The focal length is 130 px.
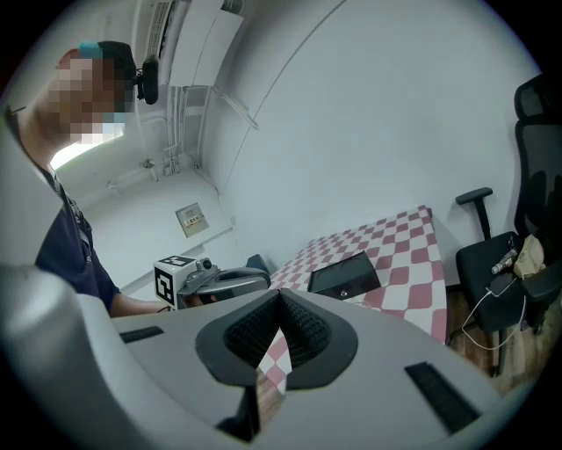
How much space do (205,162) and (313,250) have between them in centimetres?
267.2

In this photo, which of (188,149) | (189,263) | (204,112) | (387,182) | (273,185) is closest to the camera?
(189,263)

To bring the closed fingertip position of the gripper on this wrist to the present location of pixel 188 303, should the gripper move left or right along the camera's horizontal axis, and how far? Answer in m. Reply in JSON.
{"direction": "left", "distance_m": 0.130}

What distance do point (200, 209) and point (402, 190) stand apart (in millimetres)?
2854

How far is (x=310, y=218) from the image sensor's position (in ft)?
3.976

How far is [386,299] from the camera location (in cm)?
29.1

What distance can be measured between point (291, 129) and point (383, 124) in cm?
68.0

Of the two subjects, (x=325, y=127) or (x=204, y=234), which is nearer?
(x=325, y=127)

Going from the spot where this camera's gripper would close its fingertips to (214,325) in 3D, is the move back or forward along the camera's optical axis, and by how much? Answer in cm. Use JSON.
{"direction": "back", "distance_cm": 4.7}

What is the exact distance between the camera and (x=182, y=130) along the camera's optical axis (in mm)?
1543

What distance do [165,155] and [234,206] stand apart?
1.603 metres

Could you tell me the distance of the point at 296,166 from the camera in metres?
1.077

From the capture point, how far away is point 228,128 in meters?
1.462

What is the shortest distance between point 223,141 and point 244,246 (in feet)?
6.136

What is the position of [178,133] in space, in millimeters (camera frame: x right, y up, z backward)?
(-1612, 1426, -1547)

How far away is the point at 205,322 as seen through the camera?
61mm

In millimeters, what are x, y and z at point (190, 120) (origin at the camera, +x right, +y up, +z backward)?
(-1460, 1669, -1592)

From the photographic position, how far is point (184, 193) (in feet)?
7.330

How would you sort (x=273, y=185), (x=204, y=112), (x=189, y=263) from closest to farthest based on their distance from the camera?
(x=189, y=263) < (x=273, y=185) < (x=204, y=112)

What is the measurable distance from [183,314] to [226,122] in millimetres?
2047

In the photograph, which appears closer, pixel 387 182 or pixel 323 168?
pixel 387 182

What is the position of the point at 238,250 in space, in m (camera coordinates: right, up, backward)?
(-0.841, -0.532, -2.545)

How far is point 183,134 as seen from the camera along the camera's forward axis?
1.620m

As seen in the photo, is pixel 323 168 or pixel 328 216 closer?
pixel 323 168

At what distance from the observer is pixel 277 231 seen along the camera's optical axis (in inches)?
65.20

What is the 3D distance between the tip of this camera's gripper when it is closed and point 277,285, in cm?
77.2

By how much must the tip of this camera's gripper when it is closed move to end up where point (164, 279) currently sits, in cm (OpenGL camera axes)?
(-16.8, -3.2, -4.7)
